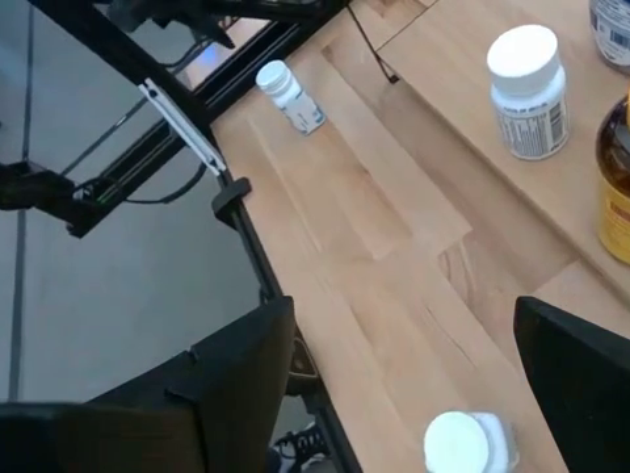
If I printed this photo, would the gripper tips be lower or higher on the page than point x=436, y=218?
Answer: lower
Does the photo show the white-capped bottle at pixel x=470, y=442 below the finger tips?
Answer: yes
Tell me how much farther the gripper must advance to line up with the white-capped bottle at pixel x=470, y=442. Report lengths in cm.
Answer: about 9.4 centimeters
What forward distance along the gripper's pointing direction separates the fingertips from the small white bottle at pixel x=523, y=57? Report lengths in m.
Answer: about 0.202 meters
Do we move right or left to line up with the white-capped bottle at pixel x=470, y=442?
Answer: right
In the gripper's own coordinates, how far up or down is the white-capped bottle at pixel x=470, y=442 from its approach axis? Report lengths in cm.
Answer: 13.9 centimeters down
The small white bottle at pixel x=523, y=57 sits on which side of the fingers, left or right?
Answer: right
